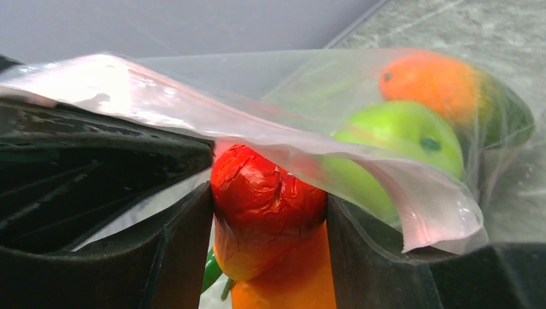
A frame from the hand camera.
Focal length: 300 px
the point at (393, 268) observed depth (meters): 0.055
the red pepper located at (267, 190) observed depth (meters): 0.114
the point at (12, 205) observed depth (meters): 0.087
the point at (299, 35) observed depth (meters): 0.495
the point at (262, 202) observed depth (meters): 0.114
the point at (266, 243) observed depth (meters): 0.120
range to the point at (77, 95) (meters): 0.087
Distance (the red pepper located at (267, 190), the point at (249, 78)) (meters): 0.379
